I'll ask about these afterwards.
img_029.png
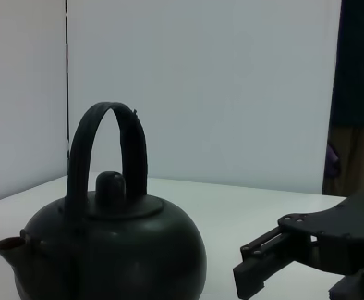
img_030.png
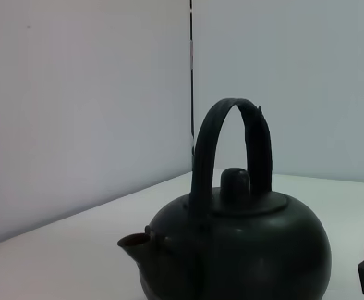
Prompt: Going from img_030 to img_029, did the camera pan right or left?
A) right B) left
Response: A

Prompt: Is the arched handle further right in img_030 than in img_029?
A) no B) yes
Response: B

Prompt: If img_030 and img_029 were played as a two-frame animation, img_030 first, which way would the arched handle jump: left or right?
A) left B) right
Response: A

